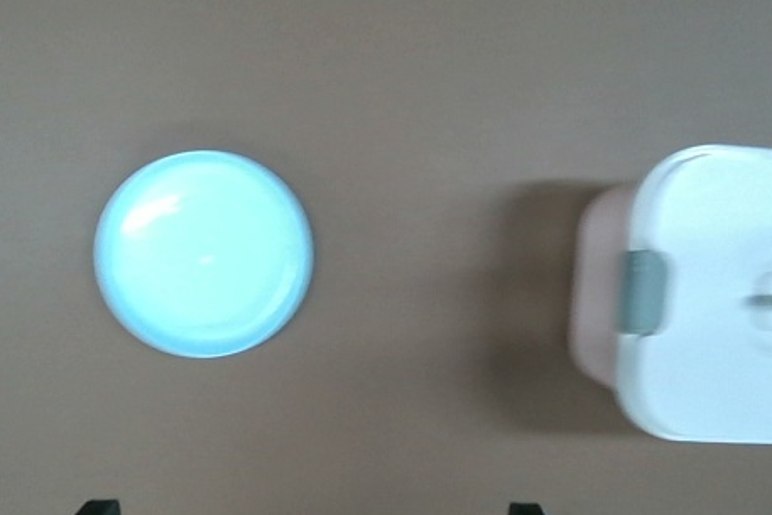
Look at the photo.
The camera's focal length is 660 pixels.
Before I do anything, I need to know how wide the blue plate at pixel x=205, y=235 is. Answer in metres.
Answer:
0.193
